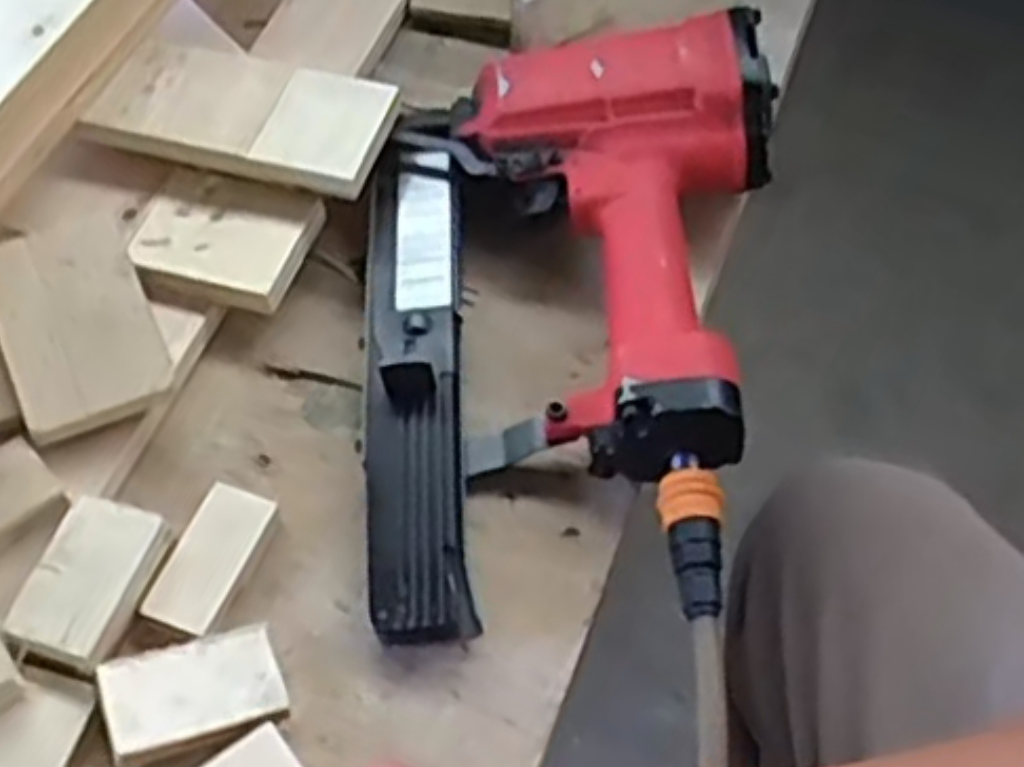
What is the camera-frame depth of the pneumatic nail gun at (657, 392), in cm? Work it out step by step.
Edges: (479, 76), (475, 637)
Physical span parallel to the image plane: about 26.9 cm
Apparent span = sqrt((479 - 475)^2 + (637 - 76)^2) = 561 px
Focal length: about 1210 px
Depth = focal length * physical span / apparent span = 1210 * 26.9 / 561 = 58.0 cm
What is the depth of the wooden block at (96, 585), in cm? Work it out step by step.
Edges: (129, 504), (44, 659)
Physical span parallel to the image plane: about 7.6 cm
Apparent span = sqrt((129 - 44)^2 + (659 - 504)^2) = 177 px
Depth = focal length * physical span / apparent span = 1210 * 7.6 / 177 = 52.0 cm
